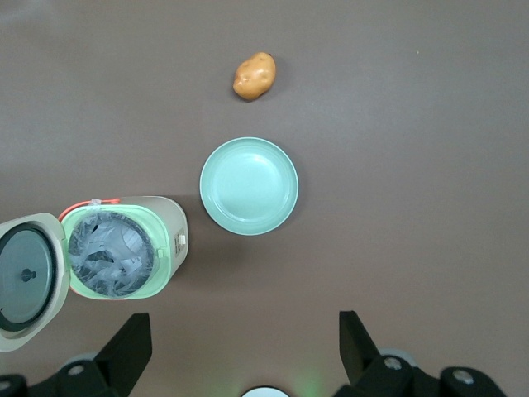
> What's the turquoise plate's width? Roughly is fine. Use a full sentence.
From the image, the width of the turquoise plate is estimated at 20 centimeters.
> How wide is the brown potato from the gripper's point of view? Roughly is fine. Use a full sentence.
The true width of the brown potato is 9 centimeters.
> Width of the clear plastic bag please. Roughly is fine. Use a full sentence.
To fit around the clear plastic bag, the fingers should spread 14 centimeters.
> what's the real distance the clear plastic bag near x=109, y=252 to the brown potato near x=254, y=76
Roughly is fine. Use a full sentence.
The real-world distance between the clear plastic bag near x=109, y=252 and the brown potato near x=254, y=76 is approximately 39 centimeters.
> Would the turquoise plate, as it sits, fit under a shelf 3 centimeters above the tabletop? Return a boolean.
True
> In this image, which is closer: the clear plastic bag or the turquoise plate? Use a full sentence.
Out of the clear plastic bag and the turquoise plate, closest to the camera is the clear plastic bag.
